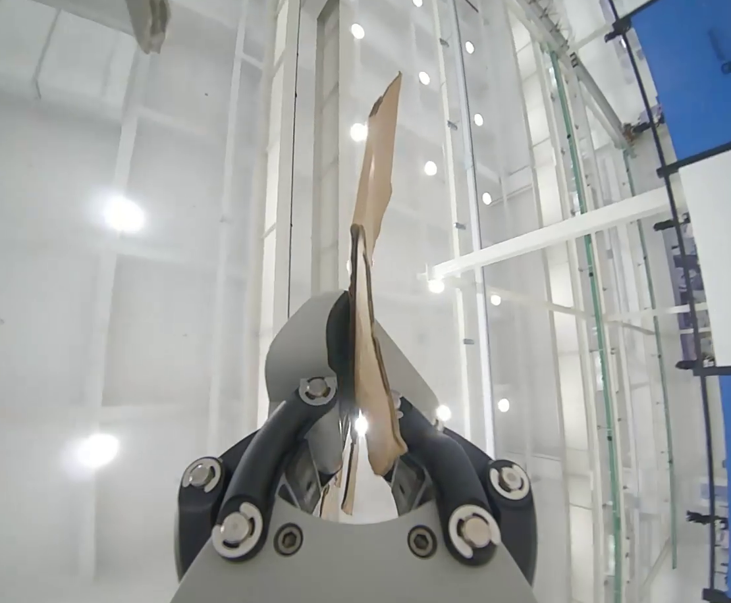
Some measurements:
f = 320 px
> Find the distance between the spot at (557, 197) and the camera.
Around 551.7 cm.
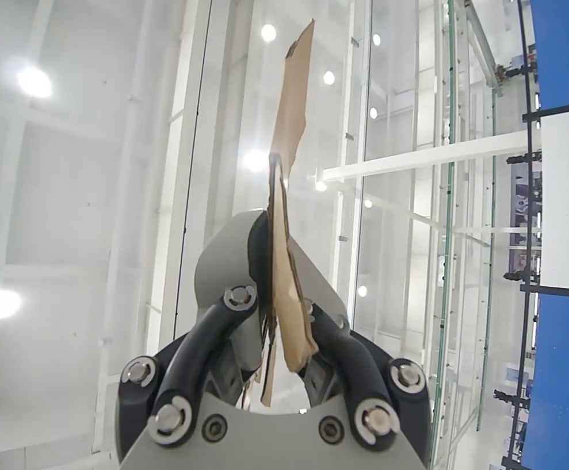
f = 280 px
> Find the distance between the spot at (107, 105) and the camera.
Around 354.7 cm.
